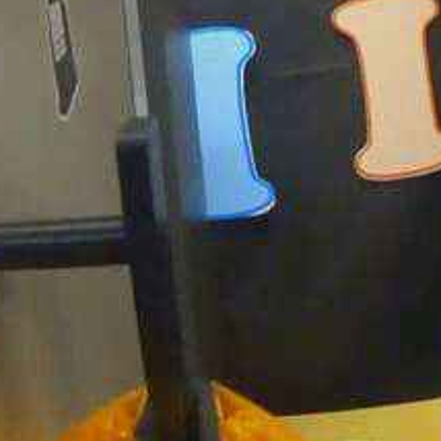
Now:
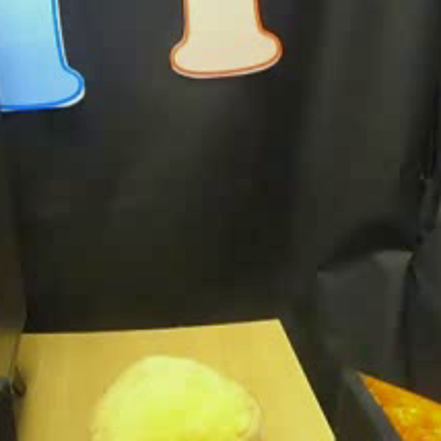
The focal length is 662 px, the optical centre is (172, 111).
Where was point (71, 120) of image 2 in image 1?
[264, 227]
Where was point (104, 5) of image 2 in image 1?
[288, 116]
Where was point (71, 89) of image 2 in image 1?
[263, 198]
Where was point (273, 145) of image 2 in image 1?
out of view
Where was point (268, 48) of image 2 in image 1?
out of view
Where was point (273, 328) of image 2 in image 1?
out of view
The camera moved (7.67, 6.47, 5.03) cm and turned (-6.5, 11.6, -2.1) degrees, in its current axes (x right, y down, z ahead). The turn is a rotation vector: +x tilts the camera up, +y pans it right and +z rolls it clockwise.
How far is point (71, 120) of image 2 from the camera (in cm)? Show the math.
Match in image 1: (264, 227)
Lens distortion: too large to triangulate
Depth ≈ 91.7 cm
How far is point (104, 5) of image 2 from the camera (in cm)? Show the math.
Match in image 1: (288, 116)
Lens distortion: too large to triangulate
Depth ≈ 90.7 cm
